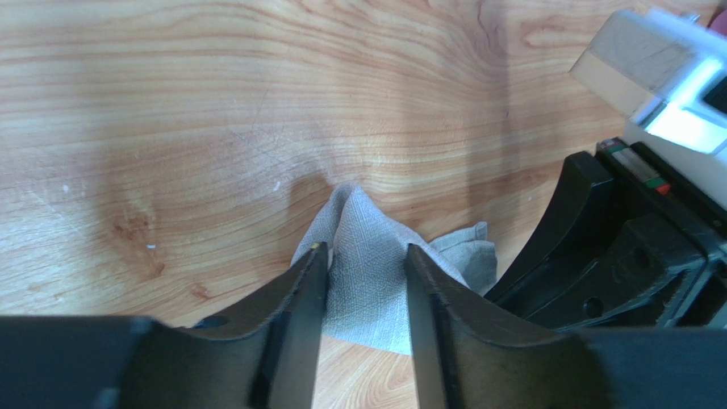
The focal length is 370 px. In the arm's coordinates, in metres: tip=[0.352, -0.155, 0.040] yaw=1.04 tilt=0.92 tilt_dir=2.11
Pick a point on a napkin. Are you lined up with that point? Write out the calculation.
Napkin: at (359, 221)
Spot straight below the gripper: (366, 254)
Offset right in the picture: about -0.002 m
Offset up in the picture: about 0.013 m
Picture right, in the arm's axes = (cos(yaw), sin(yaw)) = (cos(1.04), sin(1.04)) = (0.506, 0.862)
Picture up, in the arm's axes = (-sin(yaw), cos(yaw)) = (-0.862, 0.506)
Move = offset right * picture right + offset up * picture up = -0.002 * (0.506, 0.862) + 0.013 * (-0.862, 0.506) = (-0.012, 0.005) m
Target = tip + move = (0.352, -0.155) + (-0.012, 0.005) = (0.340, -0.150) m
Length of the move = sqrt((-0.012)^2 + 0.005^2) = 0.013 m
Lined up (within 0.02 m)? 0.013 < 0.02, so yes
